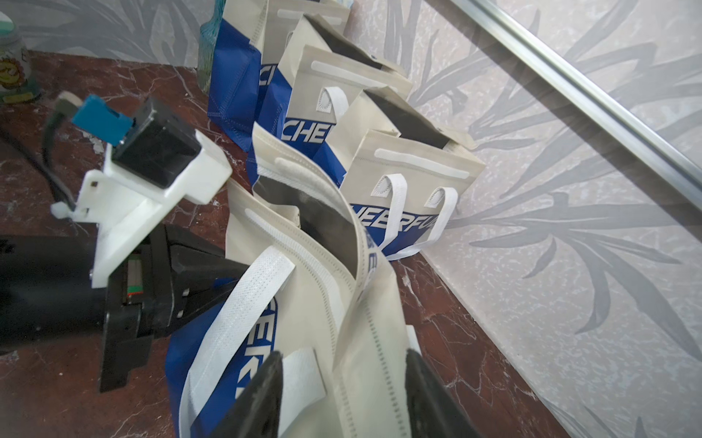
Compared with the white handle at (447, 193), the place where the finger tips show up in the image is lower.
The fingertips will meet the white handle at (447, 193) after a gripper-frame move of 0.127 m to the right, 0.021 m down and 0.225 m forward.
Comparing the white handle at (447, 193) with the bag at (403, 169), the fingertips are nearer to the bag.
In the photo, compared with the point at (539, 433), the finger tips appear higher.
